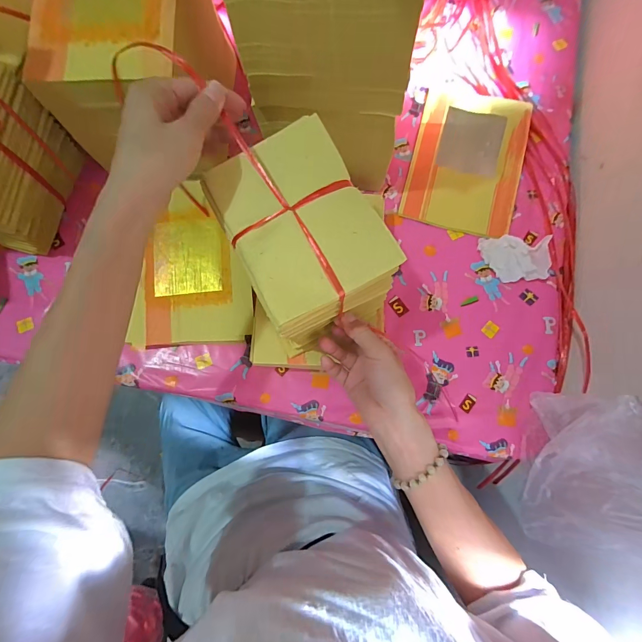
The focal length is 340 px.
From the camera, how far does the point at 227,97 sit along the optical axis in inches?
11.31

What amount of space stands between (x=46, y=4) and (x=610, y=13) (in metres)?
0.78

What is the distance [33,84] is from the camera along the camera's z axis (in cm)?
36.0

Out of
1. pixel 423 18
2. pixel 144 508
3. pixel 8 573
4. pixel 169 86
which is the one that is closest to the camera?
pixel 8 573

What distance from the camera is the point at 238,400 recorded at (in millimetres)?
444

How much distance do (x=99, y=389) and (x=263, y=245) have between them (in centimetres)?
17.4

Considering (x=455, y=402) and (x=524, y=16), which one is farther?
(x=524, y=16)

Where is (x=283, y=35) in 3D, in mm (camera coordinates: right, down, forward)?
(-33, -247, 302)

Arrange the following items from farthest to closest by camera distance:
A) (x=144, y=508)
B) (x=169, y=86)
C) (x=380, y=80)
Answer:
(x=144, y=508)
(x=380, y=80)
(x=169, y=86)

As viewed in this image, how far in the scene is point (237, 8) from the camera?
28.3cm

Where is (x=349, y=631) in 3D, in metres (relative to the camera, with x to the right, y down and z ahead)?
(0.018, 0.199, 0.214)

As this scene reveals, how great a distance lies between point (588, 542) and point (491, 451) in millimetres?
121

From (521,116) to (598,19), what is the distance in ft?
0.76

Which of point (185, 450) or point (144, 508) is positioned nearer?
point (185, 450)

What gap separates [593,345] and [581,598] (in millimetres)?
279

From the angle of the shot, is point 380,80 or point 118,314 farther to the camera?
point 380,80

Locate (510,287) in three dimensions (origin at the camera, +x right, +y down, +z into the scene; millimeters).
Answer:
(268, -47, 487)

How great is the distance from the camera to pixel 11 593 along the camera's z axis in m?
0.18

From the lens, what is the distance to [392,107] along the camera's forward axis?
1.177 feet

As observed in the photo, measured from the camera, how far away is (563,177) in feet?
1.69

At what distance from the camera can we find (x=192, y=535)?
20.09 inches

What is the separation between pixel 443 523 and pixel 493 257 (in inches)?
13.53

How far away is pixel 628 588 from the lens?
321 millimetres
